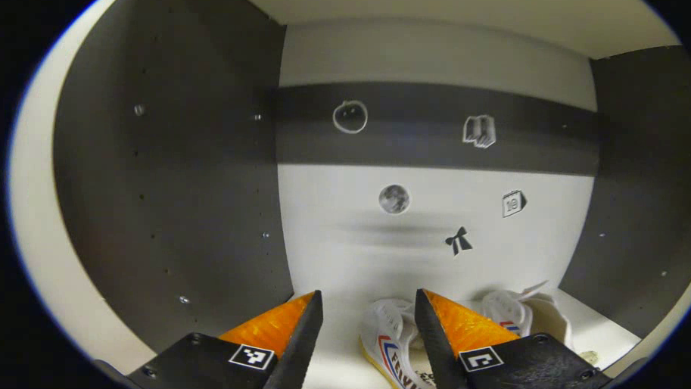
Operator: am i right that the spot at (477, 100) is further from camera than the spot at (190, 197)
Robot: Yes.
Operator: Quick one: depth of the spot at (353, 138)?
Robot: The scene depth at the spot at (353, 138) is 0.314 metres.
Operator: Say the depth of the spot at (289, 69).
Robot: The depth of the spot at (289, 69) is 0.306 metres.
